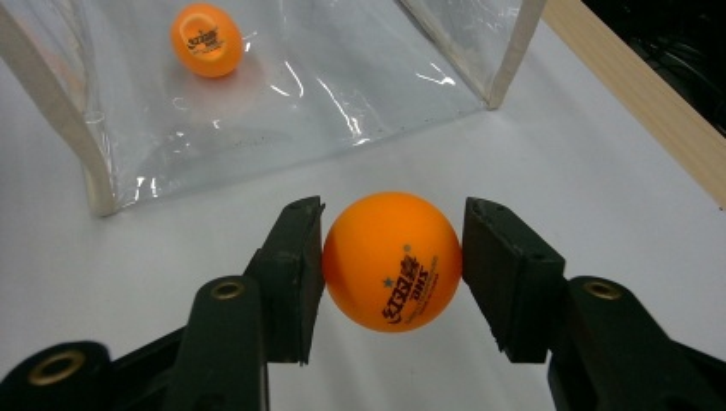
**Question:** Depth to the orange ping-pong ball @ (391, 261), please. I need it in inches.
**Answer:** 3.0 inches

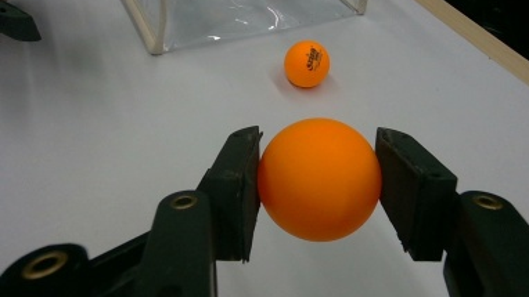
**Question:** Depth to the held orange ball @ (319, 178), please. I need it in inches.
**Answer:** 3.1 inches

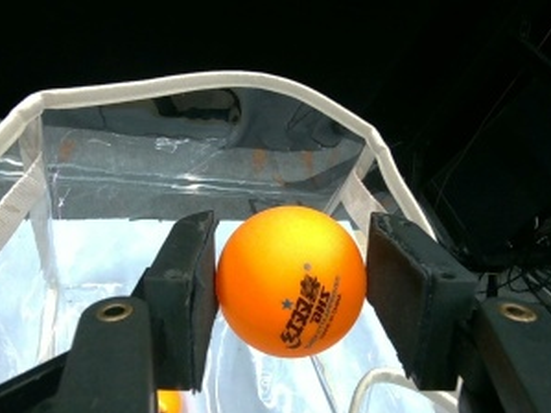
**Question:** Depth to the orange ball @ (292, 281), please. I need it in inches.
**Answer:** 3.0 inches

